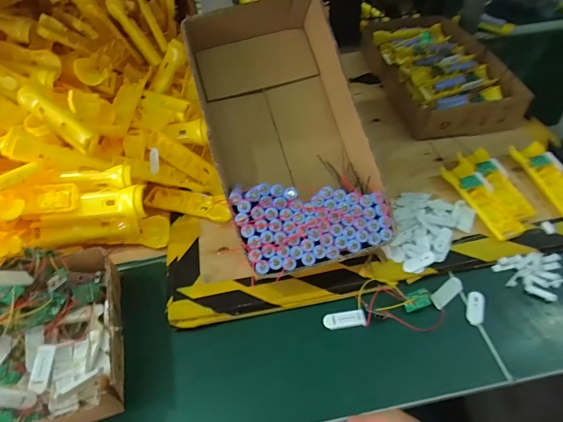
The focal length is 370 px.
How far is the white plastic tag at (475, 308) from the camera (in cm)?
51.5
